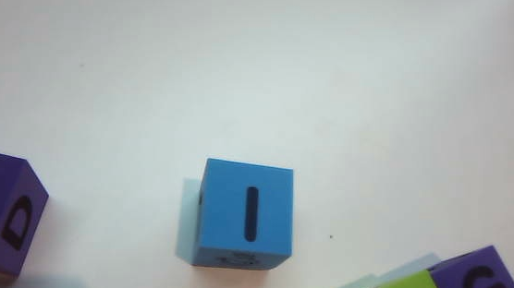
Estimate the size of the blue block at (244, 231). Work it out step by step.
True size ≈ 6.2 cm
Edge pixels: (240, 268), (252, 164)
Size in the image = √((252 - 240)² + (268 - 164)²) = 105 px
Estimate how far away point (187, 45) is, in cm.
31.8
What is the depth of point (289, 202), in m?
0.23
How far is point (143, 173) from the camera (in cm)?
27.1
